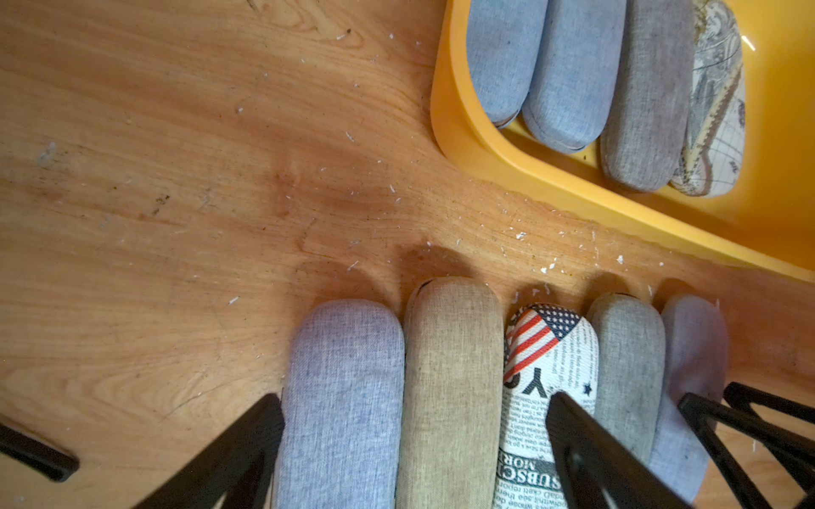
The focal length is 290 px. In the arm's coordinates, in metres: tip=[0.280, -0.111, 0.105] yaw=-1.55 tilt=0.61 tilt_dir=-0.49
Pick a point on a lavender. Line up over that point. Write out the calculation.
Lavender: at (343, 396)
Where the gripper would land: (375, 355)
Offset right in the picture ~ -0.016 m
Offset up in the picture ~ -0.017 m
Picture right, in the arm's axes = (cos(yaw), sin(yaw)) = (cos(-1.55), sin(-1.55)) = (0.021, -1.000)
Picture up, in the arm's axes = (-sin(yaw), cos(yaw)) = (1.000, 0.021)
Move = offset right * picture right + offset up * picture up = -0.016 * (0.021, -1.000) + (-0.017) * (1.000, 0.021) = (-0.017, 0.016) m
New position = tip + move = (0.280, -0.111) + (-0.017, 0.016) = (0.263, -0.095) m
Distance to move = sqrt((-0.017)**2 + 0.016**2) = 0.023 m
Lined up before the move (within 0.02 m)? 0.023 >= 0.02, so no
